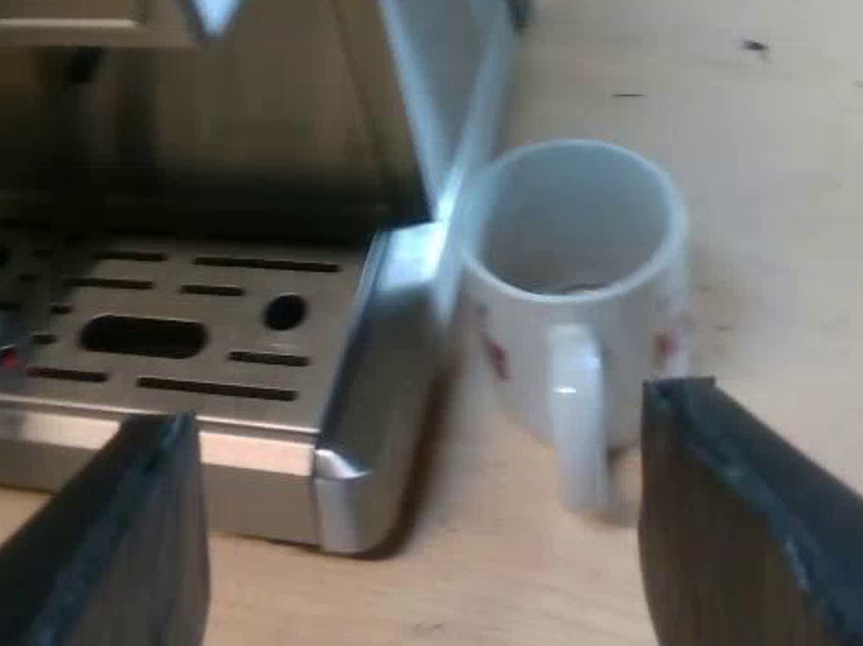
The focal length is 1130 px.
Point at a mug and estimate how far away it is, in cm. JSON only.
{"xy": [578, 258], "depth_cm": 46.1}
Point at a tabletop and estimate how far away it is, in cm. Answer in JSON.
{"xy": [826, 91], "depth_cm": 56.3}
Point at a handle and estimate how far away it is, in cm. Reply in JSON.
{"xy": [582, 415], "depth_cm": 37.0}
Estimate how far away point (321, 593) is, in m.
0.423
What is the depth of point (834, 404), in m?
0.442
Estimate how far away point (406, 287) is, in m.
0.450
